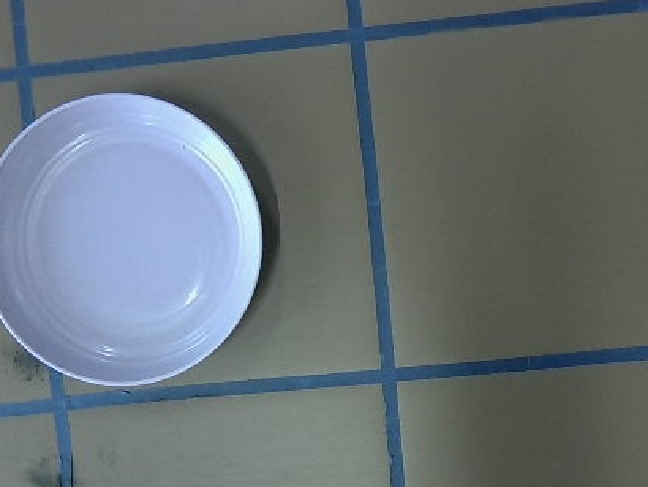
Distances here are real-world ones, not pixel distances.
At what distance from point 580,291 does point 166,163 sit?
0.300m

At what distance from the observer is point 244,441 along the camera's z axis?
1.699 feet

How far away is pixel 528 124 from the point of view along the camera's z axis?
49.5 cm

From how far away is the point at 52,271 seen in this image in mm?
535

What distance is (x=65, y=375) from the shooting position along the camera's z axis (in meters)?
0.536

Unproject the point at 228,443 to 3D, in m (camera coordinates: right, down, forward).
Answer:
(-0.068, 0.142, 0.519)

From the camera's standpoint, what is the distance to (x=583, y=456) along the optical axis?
1.590 ft

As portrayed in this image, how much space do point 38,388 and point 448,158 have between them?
1.099 feet

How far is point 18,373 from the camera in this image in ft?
1.777

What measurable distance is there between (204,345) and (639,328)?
29.7 cm

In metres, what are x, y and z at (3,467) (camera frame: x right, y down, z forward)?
(-0.232, 0.163, 0.542)

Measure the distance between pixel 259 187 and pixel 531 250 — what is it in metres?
0.194

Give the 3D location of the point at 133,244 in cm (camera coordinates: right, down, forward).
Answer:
(-13.4, 0.1, 52.9)

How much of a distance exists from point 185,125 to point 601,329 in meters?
0.316

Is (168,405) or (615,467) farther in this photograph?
(168,405)

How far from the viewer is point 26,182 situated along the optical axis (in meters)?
0.529

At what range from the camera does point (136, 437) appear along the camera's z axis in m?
0.529

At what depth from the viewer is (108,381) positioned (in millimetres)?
507

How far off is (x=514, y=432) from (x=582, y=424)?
47 mm
